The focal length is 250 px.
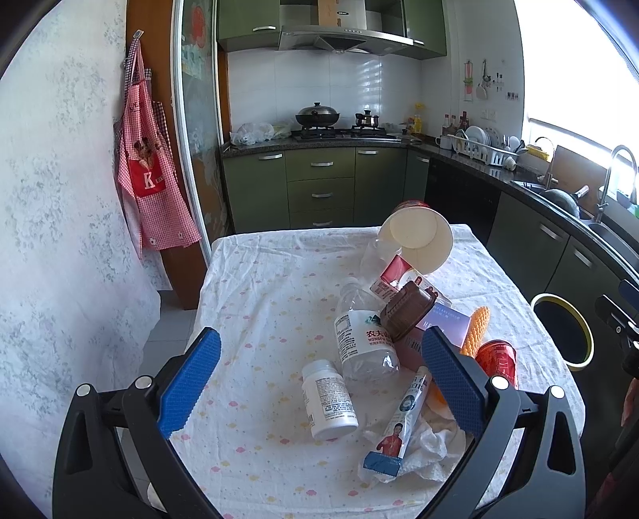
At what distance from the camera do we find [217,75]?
1179mm

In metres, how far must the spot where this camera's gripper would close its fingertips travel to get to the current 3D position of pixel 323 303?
0.255

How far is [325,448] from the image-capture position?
20.2cm

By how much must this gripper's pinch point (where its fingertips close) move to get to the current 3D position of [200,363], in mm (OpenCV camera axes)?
(-48, 7, -43)

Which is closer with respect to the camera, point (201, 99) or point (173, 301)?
point (201, 99)

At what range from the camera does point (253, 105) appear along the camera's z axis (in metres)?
1.619

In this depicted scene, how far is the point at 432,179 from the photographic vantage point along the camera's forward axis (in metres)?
1.330

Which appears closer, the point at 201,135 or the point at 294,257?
the point at 294,257

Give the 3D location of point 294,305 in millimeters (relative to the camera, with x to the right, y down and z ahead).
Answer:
(-36, 66, 381)

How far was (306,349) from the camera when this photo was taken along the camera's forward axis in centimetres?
31.3

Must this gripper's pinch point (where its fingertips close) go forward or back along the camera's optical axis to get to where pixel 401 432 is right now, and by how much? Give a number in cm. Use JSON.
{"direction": "forward", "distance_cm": 5.0}

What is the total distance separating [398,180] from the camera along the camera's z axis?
1.647 m

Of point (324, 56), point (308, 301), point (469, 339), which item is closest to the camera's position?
point (469, 339)

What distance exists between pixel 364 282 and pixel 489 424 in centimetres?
37.8

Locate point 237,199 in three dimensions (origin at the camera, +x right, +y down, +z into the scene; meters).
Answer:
(-0.532, -0.423, 1.539)

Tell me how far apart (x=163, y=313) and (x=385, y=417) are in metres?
1.417

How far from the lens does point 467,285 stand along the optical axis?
0.399 m

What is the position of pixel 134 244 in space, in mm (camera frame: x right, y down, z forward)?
(-820, -83, 880)

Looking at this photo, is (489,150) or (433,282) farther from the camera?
(489,150)

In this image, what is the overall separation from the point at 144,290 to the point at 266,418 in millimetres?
983

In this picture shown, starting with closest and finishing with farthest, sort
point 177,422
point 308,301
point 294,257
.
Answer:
point 177,422 → point 308,301 → point 294,257

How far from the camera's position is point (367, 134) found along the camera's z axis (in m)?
1.612

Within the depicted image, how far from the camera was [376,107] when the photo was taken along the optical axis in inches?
69.92

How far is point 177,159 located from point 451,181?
4.427 ft

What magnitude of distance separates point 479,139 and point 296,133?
1.335 metres

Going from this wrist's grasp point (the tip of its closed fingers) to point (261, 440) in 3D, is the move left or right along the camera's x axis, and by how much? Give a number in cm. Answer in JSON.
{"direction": "left", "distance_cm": 5.9}

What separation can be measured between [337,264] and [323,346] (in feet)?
0.627
